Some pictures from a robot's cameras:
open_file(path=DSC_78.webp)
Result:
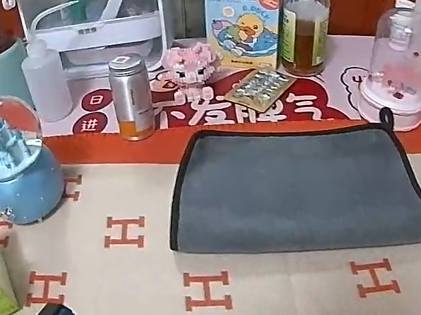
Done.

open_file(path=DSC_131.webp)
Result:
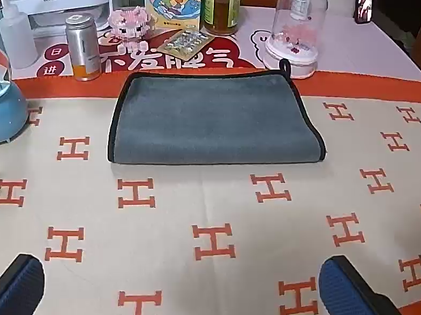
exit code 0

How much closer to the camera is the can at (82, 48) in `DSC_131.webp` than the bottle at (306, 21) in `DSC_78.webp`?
87 mm
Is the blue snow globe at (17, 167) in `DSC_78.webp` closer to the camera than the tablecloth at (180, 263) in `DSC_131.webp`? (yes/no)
No
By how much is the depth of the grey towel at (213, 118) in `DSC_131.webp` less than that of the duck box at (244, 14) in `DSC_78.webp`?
136 mm
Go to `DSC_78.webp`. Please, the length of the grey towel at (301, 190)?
297 mm
